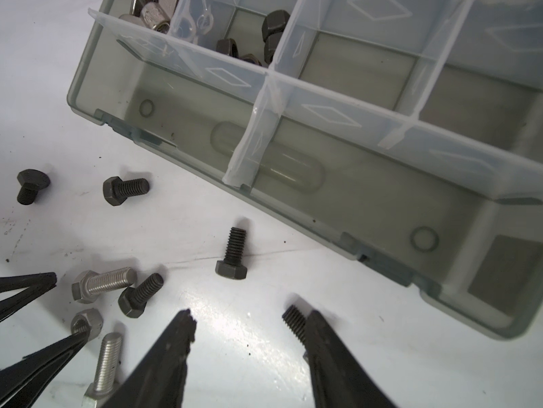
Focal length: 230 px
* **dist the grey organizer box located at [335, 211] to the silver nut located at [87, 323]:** 23cm.
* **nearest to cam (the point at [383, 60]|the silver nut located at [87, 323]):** The point at [383, 60].
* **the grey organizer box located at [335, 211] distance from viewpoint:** 17cm.
